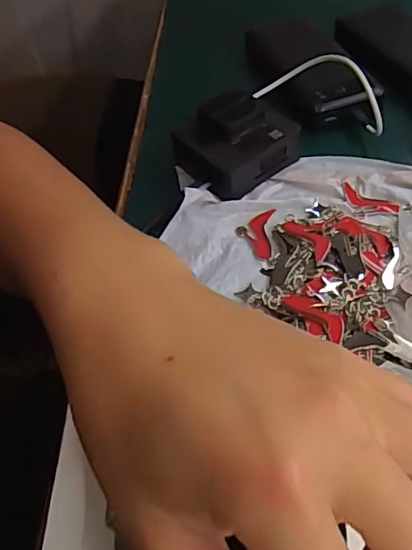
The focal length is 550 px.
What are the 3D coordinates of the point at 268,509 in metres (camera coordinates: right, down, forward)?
(0.015, 0.052, 0.131)

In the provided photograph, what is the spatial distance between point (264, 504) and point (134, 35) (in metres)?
1.08

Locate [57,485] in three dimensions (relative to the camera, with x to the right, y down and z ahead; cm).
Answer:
(-7.2, 10.2, 29.5)

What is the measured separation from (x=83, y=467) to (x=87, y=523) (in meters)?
0.03

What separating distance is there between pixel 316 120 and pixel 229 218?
0.12 metres

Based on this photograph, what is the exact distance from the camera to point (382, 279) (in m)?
0.34

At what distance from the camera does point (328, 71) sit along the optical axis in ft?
1.40

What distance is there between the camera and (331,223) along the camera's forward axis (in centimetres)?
37.6

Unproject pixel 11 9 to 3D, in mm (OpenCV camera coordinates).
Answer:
(-397, -545, 1083)

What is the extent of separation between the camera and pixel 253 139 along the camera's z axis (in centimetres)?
39.9

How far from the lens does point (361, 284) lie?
0.34m

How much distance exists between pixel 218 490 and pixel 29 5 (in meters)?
1.17

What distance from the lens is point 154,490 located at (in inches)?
5.89

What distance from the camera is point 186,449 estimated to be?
0.14 metres

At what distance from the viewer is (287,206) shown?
0.39m

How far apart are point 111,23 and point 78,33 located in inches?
3.16

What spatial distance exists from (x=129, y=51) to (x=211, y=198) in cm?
81.1

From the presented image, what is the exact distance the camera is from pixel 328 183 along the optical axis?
1.318 ft
